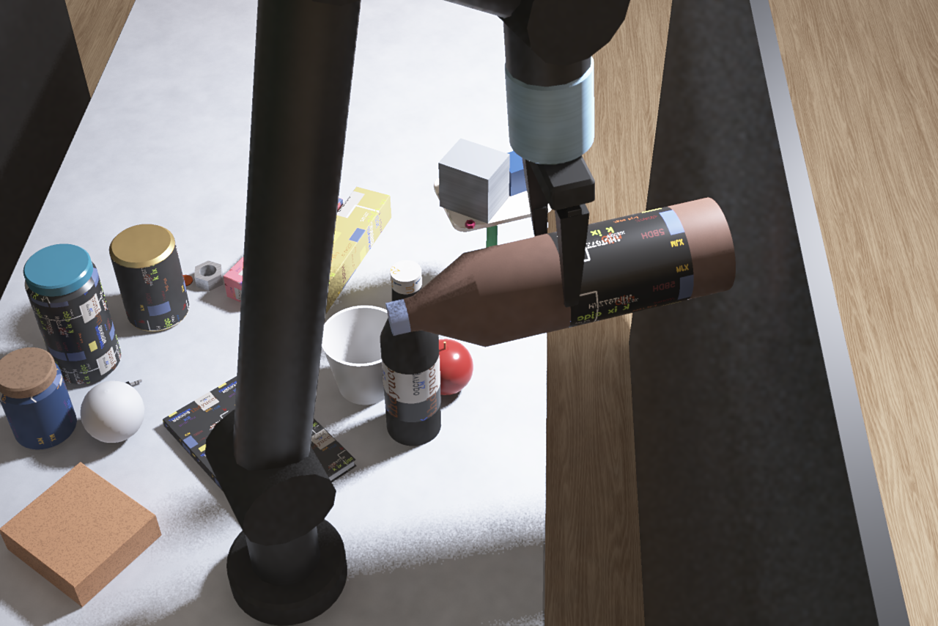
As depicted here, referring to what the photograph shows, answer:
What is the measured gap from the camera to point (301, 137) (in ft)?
2.775

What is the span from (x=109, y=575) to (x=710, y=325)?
2.502 feet

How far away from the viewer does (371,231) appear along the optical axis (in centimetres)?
155.0

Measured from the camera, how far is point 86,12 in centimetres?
354.8

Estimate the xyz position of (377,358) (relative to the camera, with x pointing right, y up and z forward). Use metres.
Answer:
(-0.105, -0.051, 1.416)

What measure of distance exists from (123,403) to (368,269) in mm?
365

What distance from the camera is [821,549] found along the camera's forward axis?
95.5 centimetres

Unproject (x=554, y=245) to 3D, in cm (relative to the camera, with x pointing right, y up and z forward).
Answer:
(7.6, 6.0, 110.2)

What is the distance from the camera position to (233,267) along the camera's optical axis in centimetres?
149.0

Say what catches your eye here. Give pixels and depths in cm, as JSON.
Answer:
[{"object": "cup", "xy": [356, 346], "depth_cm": 140.7}, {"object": "bottle", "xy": [610, 284], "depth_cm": 109.5}]

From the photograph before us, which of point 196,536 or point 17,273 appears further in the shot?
point 17,273

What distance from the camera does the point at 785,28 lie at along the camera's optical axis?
3479 mm

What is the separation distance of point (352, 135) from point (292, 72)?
92.4 cm

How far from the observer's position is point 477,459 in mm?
1327

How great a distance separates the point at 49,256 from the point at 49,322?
0.070m

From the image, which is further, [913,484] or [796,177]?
[913,484]

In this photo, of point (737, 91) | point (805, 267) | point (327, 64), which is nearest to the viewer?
point (327, 64)

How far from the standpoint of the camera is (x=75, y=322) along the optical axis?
1333mm
